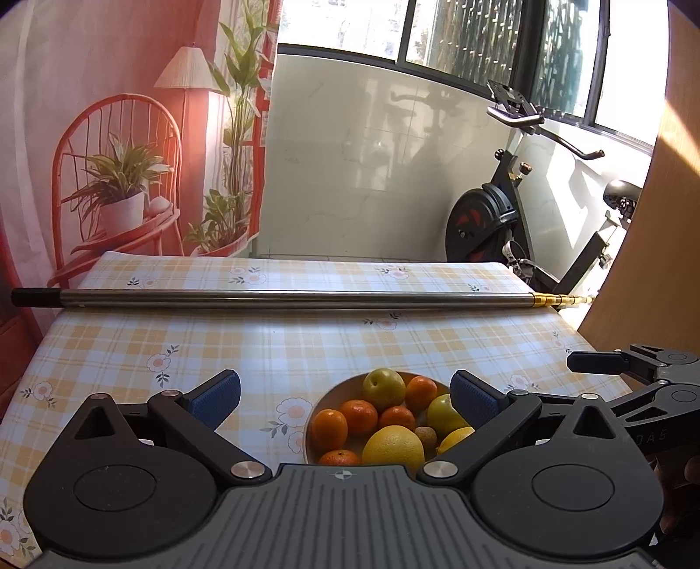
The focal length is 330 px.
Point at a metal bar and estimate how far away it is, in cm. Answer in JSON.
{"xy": [351, 297], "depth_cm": 47.8}
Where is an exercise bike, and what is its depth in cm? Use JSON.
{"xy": [487, 226], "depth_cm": 128.6}
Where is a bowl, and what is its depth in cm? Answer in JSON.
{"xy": [346, 390], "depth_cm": 33.3}
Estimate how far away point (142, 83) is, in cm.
51.8
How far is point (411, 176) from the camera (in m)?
1.525
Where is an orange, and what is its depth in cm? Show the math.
Pixel: (329, 425)
Opposite edges: (310, 430), (347, 430)
Apparent size = 347 - 310 = 37 px
Actual size ≈ 3.2 cm
Depth = focal length * actual size / apparent size = 330 * 3.2 / 37 = 28.5 cm
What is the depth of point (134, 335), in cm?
36.5
